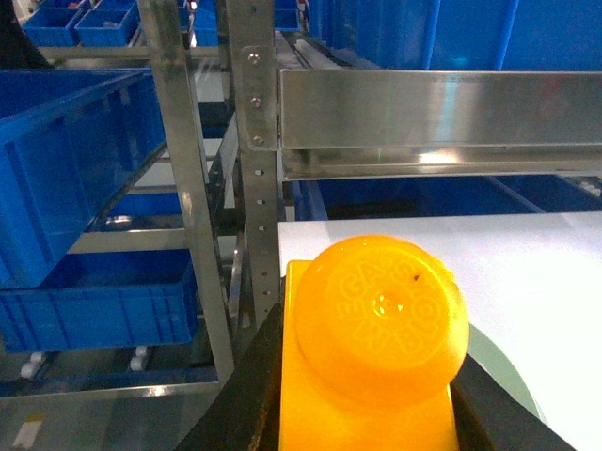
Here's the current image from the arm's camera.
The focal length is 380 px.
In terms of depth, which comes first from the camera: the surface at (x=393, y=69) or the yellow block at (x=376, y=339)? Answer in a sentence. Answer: In the comparison between the surface at (x=393, y=69) and the yellow block at (x=376, y=339), the closer to the camera is the yellow block at (x=376, y=339).
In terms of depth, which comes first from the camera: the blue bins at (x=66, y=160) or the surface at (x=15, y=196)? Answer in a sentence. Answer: In the comparison between the blue bins at (x=66, y=160) and the surface at (x=15, y=196), the closer to the camera is the surface at (x=15, y=196).
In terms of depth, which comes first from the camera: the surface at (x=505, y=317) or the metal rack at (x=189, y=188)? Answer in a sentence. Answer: In the comparison between the surface at (x=505, y=317) and the metal rack at (x=189, y=188), the closer to the camera is the surface at (x=505, y=317).
